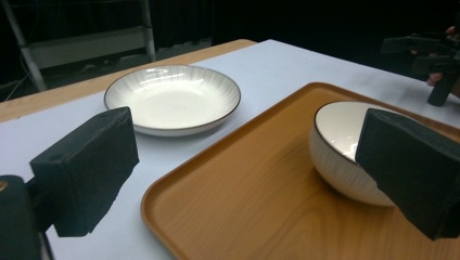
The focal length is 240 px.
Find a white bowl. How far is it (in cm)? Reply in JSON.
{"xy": [181, 98], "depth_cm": 36.1}
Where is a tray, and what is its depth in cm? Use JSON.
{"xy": [244, 205], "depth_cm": 21.6}
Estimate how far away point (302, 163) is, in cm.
26.8
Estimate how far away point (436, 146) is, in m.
0.06
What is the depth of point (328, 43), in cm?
89.4
